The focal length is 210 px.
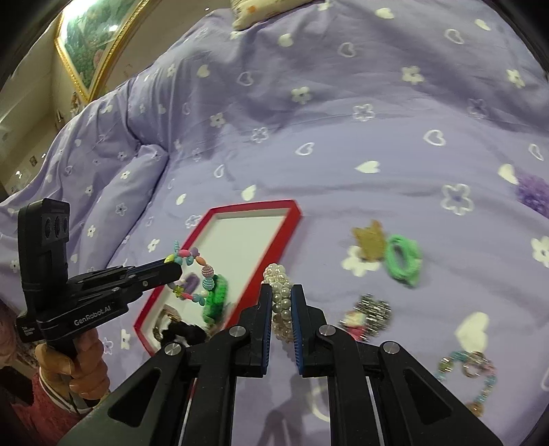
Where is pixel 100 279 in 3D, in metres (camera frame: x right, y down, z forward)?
(-0.179, 0.044, 0.153)

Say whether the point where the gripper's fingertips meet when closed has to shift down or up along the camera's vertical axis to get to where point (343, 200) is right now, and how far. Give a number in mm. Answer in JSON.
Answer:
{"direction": "up", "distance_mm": 86}

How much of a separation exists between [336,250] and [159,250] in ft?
1.339

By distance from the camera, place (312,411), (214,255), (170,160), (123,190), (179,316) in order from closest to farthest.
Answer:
(312,411), (179,316), (214,255), (123,190), (170,160)

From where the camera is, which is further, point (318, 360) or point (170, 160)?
point (170, 160)

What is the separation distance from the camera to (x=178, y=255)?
7.52 inches

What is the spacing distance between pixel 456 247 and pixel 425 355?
11.4cm

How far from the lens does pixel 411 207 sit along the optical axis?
0.715 feet

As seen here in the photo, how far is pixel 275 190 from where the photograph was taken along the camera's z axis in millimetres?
379

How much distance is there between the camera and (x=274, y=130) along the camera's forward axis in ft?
1.466

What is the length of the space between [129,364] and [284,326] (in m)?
0.340

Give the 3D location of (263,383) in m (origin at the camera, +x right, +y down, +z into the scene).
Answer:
(-0.015, 0.144, 0.169)

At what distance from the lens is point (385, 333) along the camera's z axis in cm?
15.8

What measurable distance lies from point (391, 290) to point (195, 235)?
0.352m

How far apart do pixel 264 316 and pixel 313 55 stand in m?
0.494

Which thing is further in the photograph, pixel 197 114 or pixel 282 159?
pixel 197 114

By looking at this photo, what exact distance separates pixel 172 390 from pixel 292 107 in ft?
1.621

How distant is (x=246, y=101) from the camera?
1.416ft

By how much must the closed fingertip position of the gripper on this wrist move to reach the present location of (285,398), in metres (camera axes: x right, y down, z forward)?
(0.005, 0.112, 0.021)

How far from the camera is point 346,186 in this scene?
0.290 m

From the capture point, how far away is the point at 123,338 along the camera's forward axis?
299 millimetres

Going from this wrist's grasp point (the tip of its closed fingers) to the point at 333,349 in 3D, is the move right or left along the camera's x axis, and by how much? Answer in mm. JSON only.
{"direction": "right", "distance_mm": 18}

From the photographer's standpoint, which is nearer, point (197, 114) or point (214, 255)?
point (214, 255)

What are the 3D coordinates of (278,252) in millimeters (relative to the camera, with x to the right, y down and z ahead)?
(0, 22, 267)

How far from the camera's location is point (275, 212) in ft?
1.088

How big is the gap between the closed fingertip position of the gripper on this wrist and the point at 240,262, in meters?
0.185

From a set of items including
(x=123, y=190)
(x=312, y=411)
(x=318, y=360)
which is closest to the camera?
(x=318, y=360)
